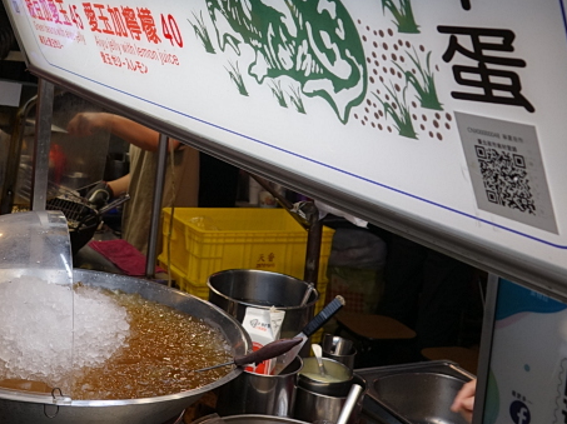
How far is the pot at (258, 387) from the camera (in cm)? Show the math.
Edge pixels: (215, 391), (295, 391)
Real size ≈ 17.5 cm
Apparent size = 295 − 215 = 80 px
Focal length ≈ 860 px
Distance from the camera = focal length × real size ÷ apparent size = 860 × 17.5 ÷ 80 = 188.1 cm
